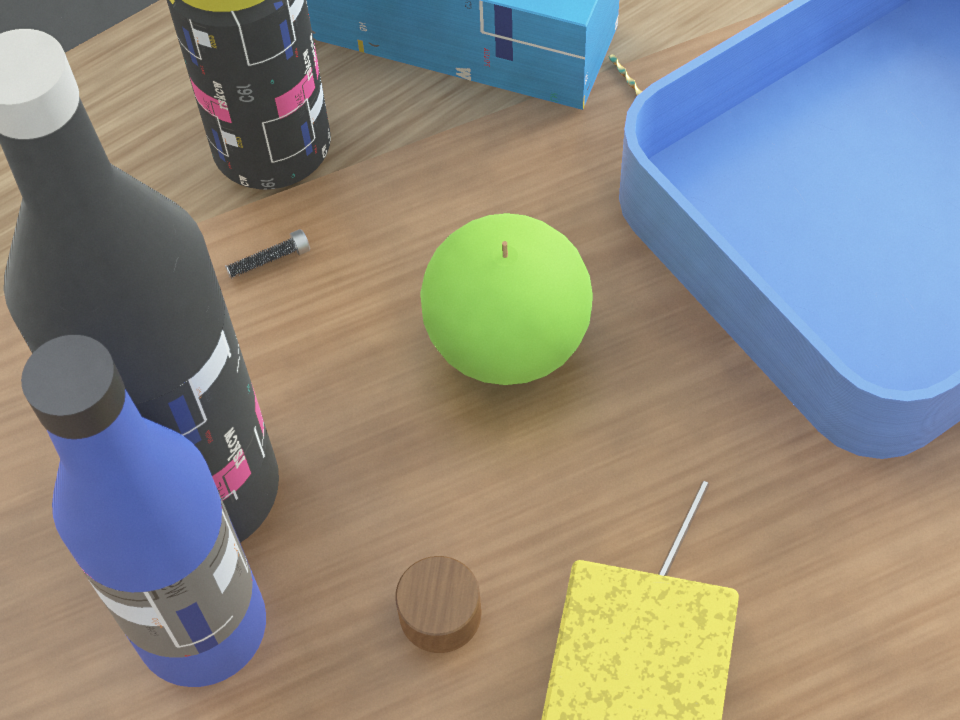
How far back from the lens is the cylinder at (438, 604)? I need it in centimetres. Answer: 68.1
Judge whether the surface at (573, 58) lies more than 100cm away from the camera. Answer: no
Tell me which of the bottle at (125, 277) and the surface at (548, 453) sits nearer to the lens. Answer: bottle at (125, 277)
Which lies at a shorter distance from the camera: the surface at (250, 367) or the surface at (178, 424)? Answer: surface at (178, 424)
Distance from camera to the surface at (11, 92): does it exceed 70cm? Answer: no
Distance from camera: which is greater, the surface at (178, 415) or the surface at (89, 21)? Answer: surface at (89, 21)
